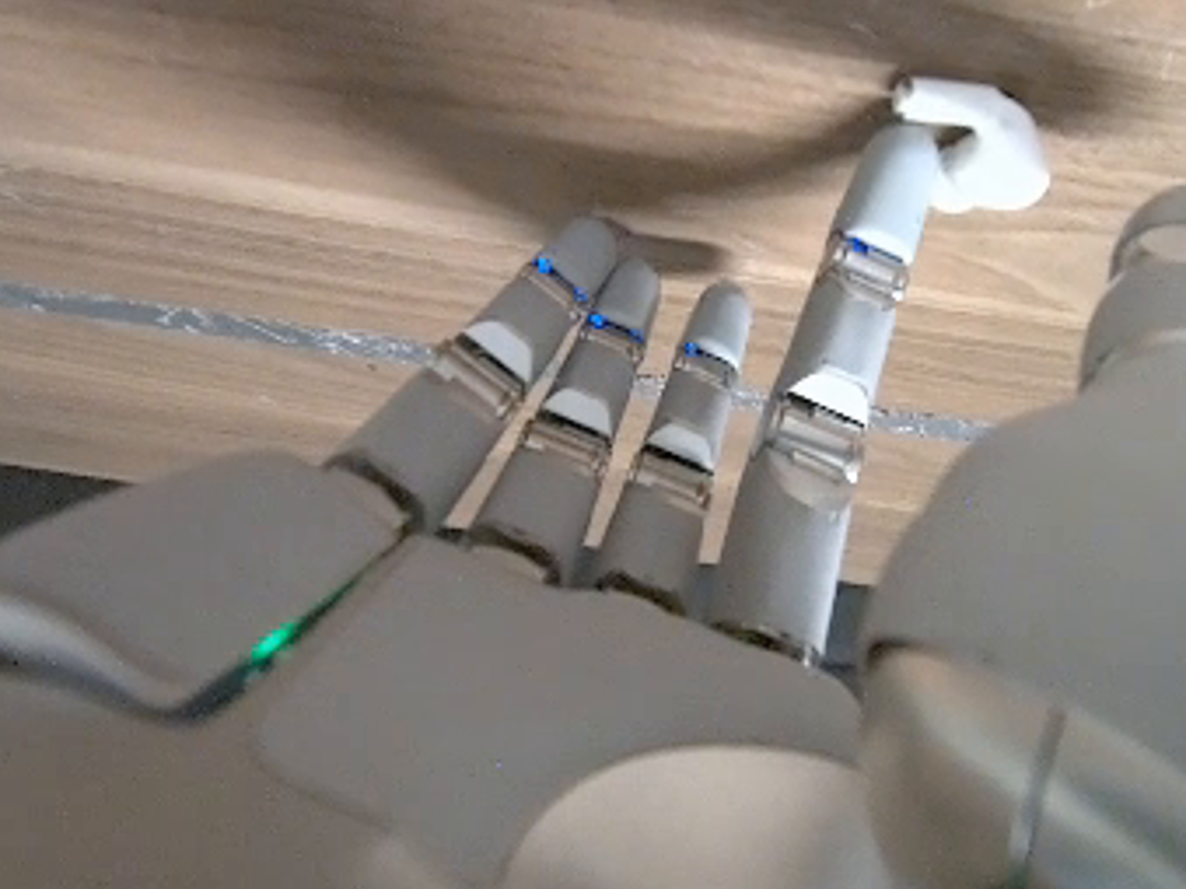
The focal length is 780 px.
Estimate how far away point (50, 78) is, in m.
0.168
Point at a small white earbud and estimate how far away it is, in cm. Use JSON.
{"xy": [967, 155], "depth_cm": 14.7}
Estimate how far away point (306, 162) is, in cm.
18.4
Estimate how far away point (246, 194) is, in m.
0.198
